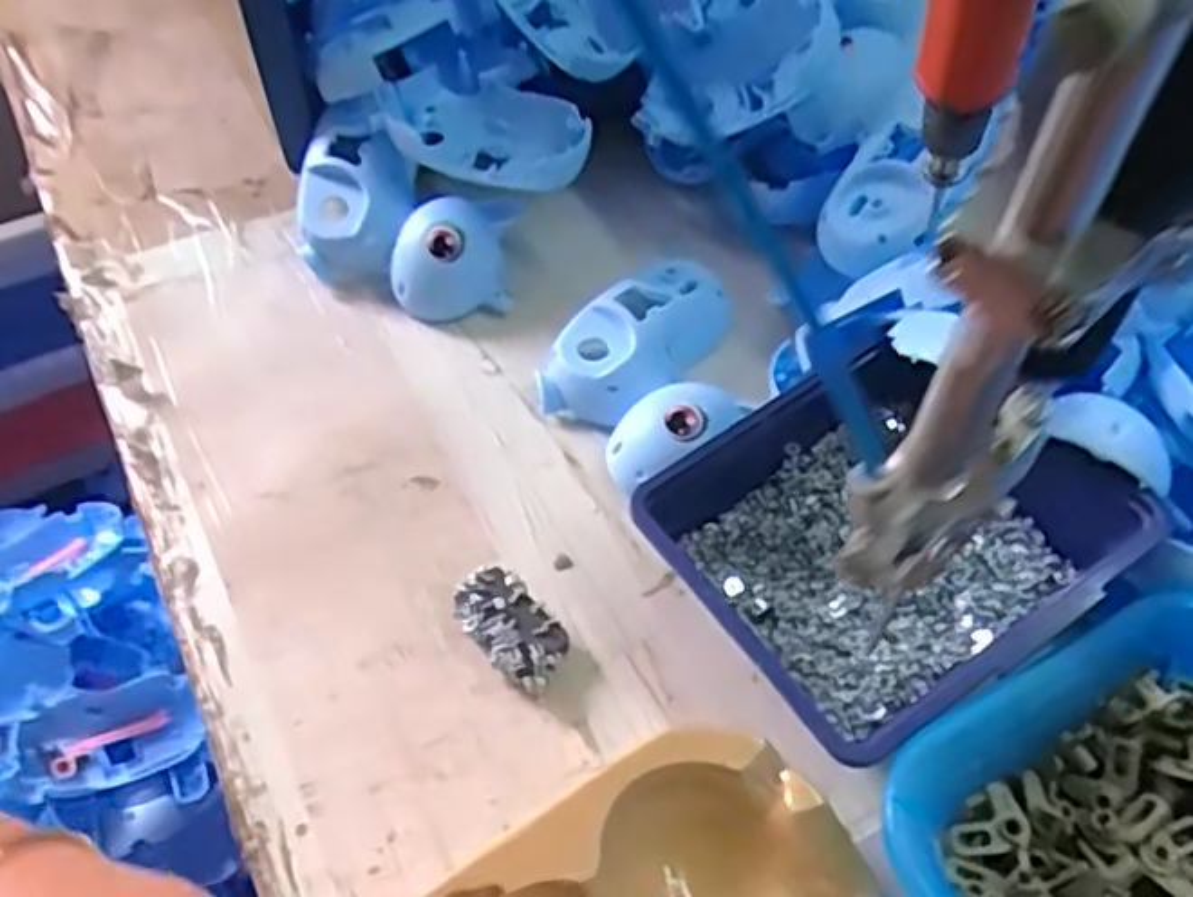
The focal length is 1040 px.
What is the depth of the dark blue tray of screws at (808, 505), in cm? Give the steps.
Edge pixels: (810, 731), (1132, 476)
Physical span ≈ 17.2 cm
Span in the image = √((1132 − 810)² + (731 − 476)²) = 411 px
Distance from the camera = focal length × physical span ÷ span in the image = 1040 × 17.2 ÷ 411 = 43.5 cm
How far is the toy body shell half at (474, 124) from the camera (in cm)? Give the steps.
Edge pixels: (377, 98), (589, 151)
Physical span ≈ 12.3 cm
Span in the image = √((589 − 377)² + (151 − 98)²) = 219 px
Distance from the camera = focal length × physical span ÷ span in the image = 1040 × 12.3 ÷ 219 = 58.4 cm
